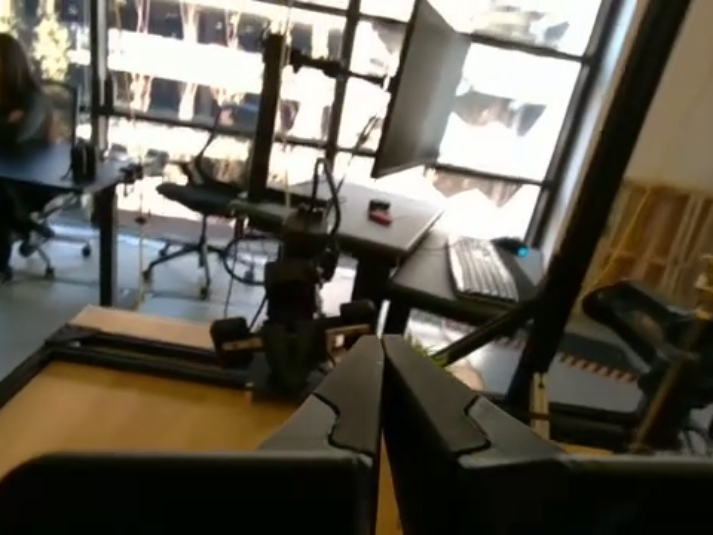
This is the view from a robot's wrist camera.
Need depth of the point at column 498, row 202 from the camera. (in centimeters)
358.2 centimeters.
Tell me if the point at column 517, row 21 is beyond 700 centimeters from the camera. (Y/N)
N.
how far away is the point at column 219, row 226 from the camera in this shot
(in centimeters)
314.9 centimeters.
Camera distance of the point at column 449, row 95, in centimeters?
137.6 centimeters.
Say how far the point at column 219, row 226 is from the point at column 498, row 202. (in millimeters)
2007 millimeters.
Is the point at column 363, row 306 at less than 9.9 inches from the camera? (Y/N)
N.
